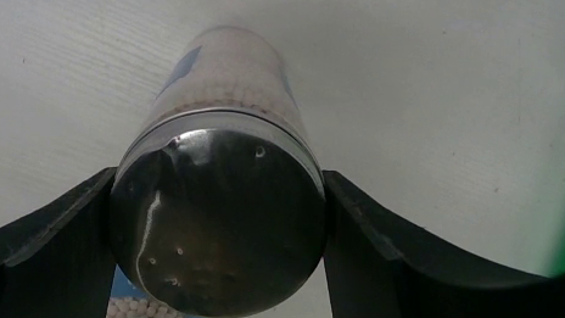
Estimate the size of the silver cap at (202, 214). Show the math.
Real size ≈ 5.3 cm
Endpoints: (112, 214), (324, 214)
Size in the image = 324 - 112 = 212 px
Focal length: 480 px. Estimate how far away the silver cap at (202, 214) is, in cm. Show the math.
Distance = focal length · real size / size in the image = 480 · 5.3 / 212 = 12.0 cm
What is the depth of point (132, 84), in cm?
25.9
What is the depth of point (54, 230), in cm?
9.6
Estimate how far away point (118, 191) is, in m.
0.119
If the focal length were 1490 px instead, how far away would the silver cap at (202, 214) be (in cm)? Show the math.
Distance = focal length · real size / size in the image = 1490 · 5.3 / 212 = 37.2 cm
